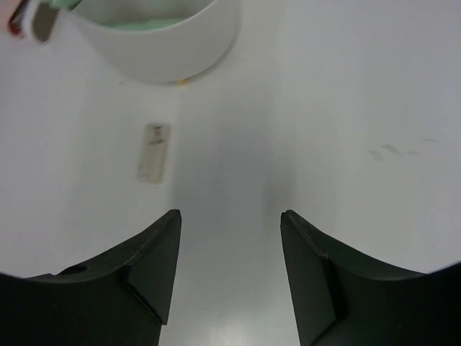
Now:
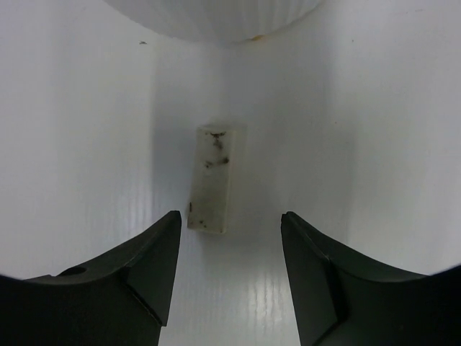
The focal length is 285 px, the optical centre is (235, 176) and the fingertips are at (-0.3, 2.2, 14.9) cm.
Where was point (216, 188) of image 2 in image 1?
[155, 156]
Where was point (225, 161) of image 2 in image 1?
[161, 142]
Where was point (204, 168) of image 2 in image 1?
[148, 145]
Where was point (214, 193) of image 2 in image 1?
[153, 158]
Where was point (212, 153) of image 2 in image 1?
[154, 137]
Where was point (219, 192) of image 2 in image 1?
[157, 158]
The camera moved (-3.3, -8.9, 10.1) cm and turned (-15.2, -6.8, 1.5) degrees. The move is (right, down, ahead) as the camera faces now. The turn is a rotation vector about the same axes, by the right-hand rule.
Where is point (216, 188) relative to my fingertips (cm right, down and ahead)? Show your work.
Match in image 1: (155, 156)
Lens distortion: small
With the camera's turn undone = (155, 156) rotated by (15.2, 6.8, -1.5) degrees = (186, 80)
Shift in y = 80 - 188 = -108 px
Pixels from centre = 80 - 176 = -96 px
Depth = (focal length * move down - pixels from centre * move ahead) / shift = (285 * (-8.9) - (-96) * 10.1) / (-108) = (-2536.5 - (-969.6)) / (-108) = -1566.9 / (-108) = 14.5 cm
Right of the camera = (x - centre x) * depth / focal length = (216 - 235) * 14.5 / 285 = -1.0 cm
Down from the camera = (y - centre y) * depth / focal length = (188 - 176) * 14.5 / 285 = 0.6 cm
From the fingertips = (right, down, depth) - fingertips = (-1.0, 0.6, 14.5) - (-0.3, 2.2, 14.9) = (-0.7, -1.6, -0.4) cm
Between the fingers? maybe
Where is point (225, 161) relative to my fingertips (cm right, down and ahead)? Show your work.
Match in image 1: (161, 142)
Lens distortion: small
With the camera's turn undone = (161, 142) rotated by (15.2, 6.8, -1.5) degrees = (191, 64)
Shift in y = 64 - 161 = -97 px
Pixels from centre = 64 - 176 = -112 px
Depth = (focal length * move down - pixels from centre * move ahead) / shift = (285 * (-8.9) - (-112) * 10.1) / (-97) = (-2536.5 - (-1131.2)) / (-97) = -1405.3 / (-97) = 14.5 cm
Right of the camera = (x - centre x) * depth / focal length = (225 - 235) * 14.5 / 285 = -0.5 cm
Down from the camera = (y - centre y) * depth / focal length = (161 - 176) * 14.5 / 285 = -0.8 cm
From the fingertips = (right, down, depth) - fingertips = (-0.5, -0.8, 14.5) - (-0.3, 2.2, 14.9) = (-0.2, -3.0, -0.4) cm
Between the fingers? no
